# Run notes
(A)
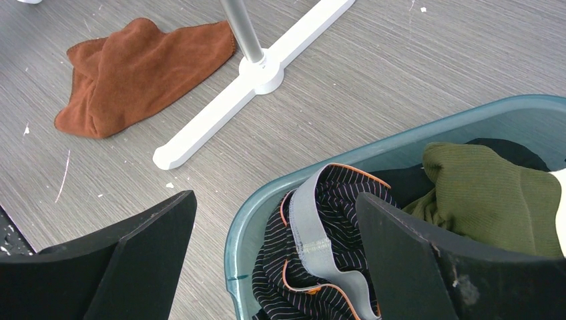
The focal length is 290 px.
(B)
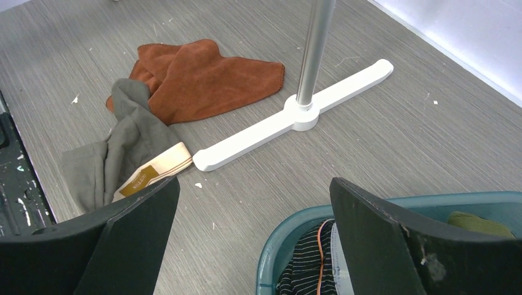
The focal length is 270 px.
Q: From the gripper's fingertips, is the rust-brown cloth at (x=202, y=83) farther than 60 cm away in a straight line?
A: no
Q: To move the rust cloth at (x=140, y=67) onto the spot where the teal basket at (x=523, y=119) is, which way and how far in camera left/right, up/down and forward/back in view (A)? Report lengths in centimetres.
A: right 41.6 cm / down 9.5 cm / back 14.1 cm
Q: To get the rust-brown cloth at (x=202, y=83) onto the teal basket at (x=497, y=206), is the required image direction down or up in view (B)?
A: down
